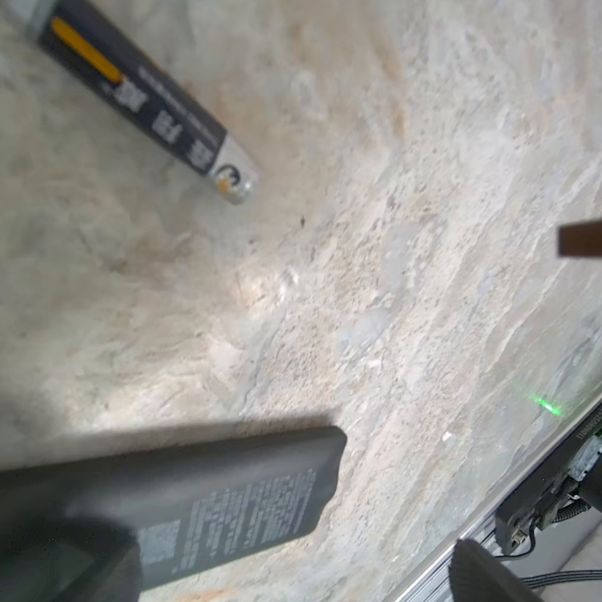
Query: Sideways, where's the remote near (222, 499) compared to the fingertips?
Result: The horizontal offset in the image from the tool tip to the remote near (222, 499) is 2.1 centimeters to the left.
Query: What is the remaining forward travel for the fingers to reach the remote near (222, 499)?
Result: Moving straight along its axis, the tool tip reaches the level of the remote near (222, 499) after 1.6 centimeters.
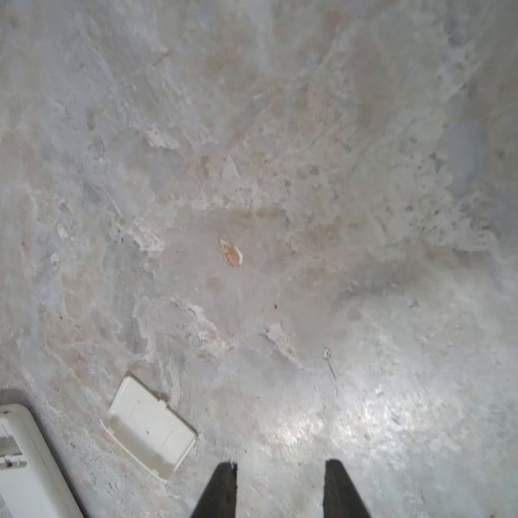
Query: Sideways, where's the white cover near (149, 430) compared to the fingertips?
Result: The horizontal offset in the image from the tool tip to the white cover is 6.5 centimeters to the left.
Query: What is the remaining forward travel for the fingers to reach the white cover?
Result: Moving straight along its axis, the tool tip reaches the level of the white cover after 7.5 centimeters.
